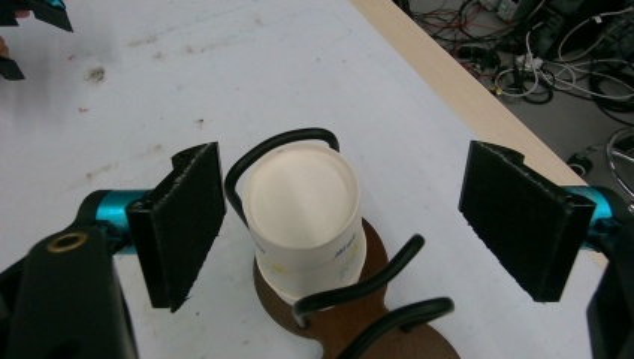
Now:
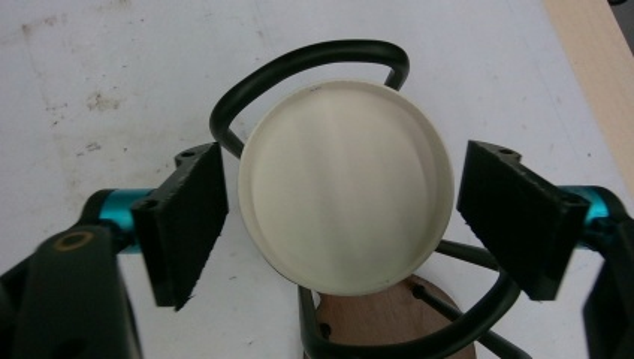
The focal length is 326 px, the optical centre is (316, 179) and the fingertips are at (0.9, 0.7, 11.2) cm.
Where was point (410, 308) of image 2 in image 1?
[402, 345]
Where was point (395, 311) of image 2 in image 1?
[390, 350]
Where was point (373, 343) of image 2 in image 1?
out of view
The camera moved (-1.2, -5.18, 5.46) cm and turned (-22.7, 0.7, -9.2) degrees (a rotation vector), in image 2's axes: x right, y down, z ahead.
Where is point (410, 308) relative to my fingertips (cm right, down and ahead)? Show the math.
In image 1: (402, 345)
Lens distortion: small
With the camera's turn undone = (402, 345) rotated by (22.7, -0.7, 9.2) degrees = (374, 213)
Disparity in y = 213 − 308 = -95 px
Pixels from centre = 213 − 179 = 34 px
Depth = (focal length × move down − pixels from centre × move ahead) ÷ disparity = (326 × (-5.18) − 34 × 5.46) ÷ (-95) = (-1688.68 − 185.64) ÷ (-95) = -1874.32 ÷ (-95) = 19.7 cm
Right of the camera = (x − centre x) × depth ÷ focal length = (410 − 316) × 19.7 ÷ 326 = 5.7 cm
Down from the camera = (y − centre y) × depth ÷ focal length = (308 − 179) × 19.7 ÷ 326 = 7.8 cm
From the fingertips = (right, down, depth) − fingertips = (5.7, 7.8, 19.7) − (0.9, 0.7, 11.2) = (4.8, 7.1, 8.5) cm
Would closing now pinch that exact spot? no
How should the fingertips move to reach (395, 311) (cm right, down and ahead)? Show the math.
In image 1: (390, 350)
Lens distortion: small
With the camera's turn undone = (390, 350) rotated by (22.7, -0.7, 9.2) degrees = (362, 216)
Disparity in y = 216 − 311 = -95 px
Pixels from centre = 216 − 179 = 37 px
Depth = (focal length × move down − pixels from centre × move ahead) ÷ disparity = (326 × (-5.18) − 37 × 5.46) ÷ (-95) = (-1688.68 − 202.02) ÷ (-95) = -1890.7 ÷ (-95) = 19.9 cm
Right of the camera = (x − centre x) × depth ÷ focal length = (395 − 316) × 19.9 ÷ 326 = 4.8 cm
Down from the camera = (y − centre y) × depth ÷ focal length = (311 − 179) × 19.9 ÷ 326 = 8.1 cm
From the fingertips = (right, down, depth) − fingertips = (4.8, 8.1, 19.9) − (0.9, 0.7, 11.2) = (3.9, 7.4, 8.7) cm
Would closing now pinch that exact spot? no
